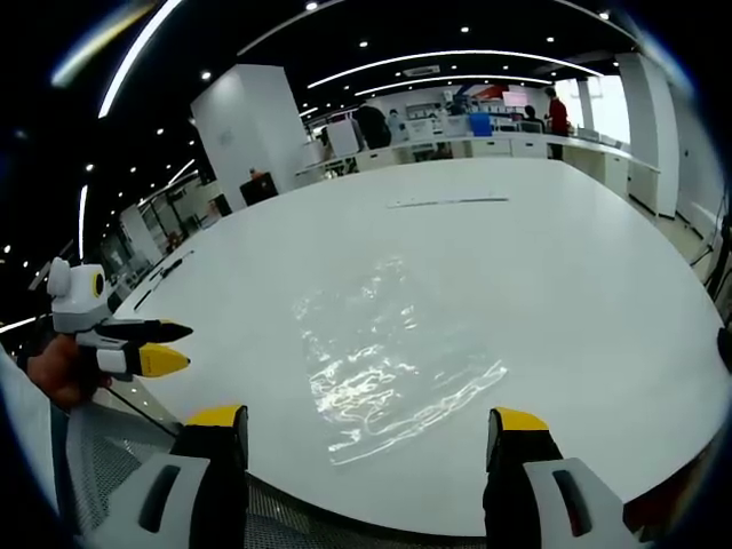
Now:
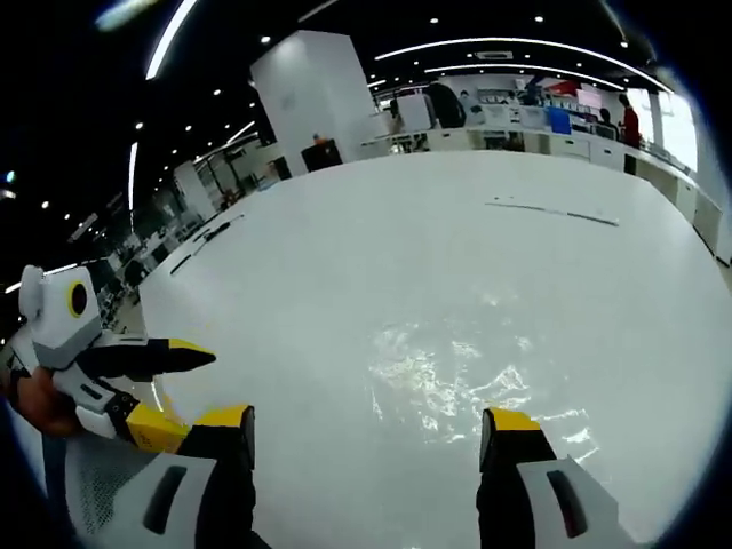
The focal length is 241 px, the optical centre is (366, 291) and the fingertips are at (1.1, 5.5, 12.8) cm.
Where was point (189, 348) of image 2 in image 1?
[176, 323]
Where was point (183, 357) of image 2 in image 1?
[171, 331]
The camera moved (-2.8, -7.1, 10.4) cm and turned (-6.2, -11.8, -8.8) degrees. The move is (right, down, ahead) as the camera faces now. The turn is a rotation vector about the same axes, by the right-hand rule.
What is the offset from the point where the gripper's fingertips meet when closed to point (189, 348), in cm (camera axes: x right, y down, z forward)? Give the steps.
Match in image 1: (176, 323)
Lens distortion: too large to triangulate
Depth by eye ≈ 17.1 cm
Right of the camera ≈ -16.1 cm
Down from the camera ≈ 5.1 cm
Offset = (right, down, depth) − fingertips = (-16.1, 5.1, 17.1) − (1.1, 5.5, 12.8) = (-17.2, -0.4, 4.3) cm
Would the fingertips close on that exact spot? no
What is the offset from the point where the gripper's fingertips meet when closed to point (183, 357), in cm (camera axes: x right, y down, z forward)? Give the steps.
Match in image 1: (171, 331)
Lens distortion: too large to triangulate
Depth by eye ≈ 16.7 cm
Right of the camera ≈ -16.7 cm
Down from the camera ≈ 6.0 cm
Offset = (right, down, depth) − fingertips = (-16.7, 6.0, 16.7) − (1.1, 5.5, 12.8) = (-17.8, 0.5, 3.9) cm
Would the fingertips close on that exact spot? no
